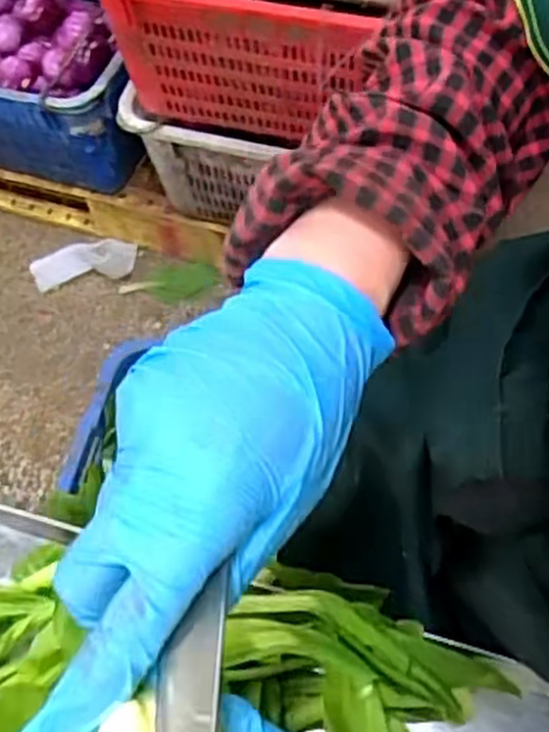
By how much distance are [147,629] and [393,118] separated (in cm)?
20.5

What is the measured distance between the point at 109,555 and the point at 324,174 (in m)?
0.149

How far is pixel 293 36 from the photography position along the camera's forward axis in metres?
0.948

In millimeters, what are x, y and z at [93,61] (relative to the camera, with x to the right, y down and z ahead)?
(-326, -547, 1339)

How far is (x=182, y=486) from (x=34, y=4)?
1432 millimetres

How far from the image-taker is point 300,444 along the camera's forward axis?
0.850ft

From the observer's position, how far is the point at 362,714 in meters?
0.426

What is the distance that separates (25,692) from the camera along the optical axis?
1.489 ft

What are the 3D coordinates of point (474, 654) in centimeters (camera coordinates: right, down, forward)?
(11.0, 15.5, 47.5)

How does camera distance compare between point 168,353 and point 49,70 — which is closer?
point 168,353

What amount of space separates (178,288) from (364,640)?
117.8cm

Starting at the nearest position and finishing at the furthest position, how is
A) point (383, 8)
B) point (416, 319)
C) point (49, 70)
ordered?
point (416, 319) < point (383, 8) < point (49, 70)

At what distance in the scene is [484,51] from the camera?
1.110ft

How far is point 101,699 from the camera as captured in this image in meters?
0.235

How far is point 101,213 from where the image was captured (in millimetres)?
1537

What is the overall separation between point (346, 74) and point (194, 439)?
2.810ft

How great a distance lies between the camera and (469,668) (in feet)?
1.491

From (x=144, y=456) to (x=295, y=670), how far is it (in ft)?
0.893

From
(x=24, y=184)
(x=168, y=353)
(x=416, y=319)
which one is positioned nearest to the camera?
(x=168, y=353)

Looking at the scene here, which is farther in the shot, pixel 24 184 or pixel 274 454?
pixel 24 184

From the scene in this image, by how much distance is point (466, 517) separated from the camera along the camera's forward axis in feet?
1.367

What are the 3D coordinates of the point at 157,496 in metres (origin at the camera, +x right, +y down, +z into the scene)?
(-0.036, 0.037, 0.249)

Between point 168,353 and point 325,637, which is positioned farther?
point 325,637
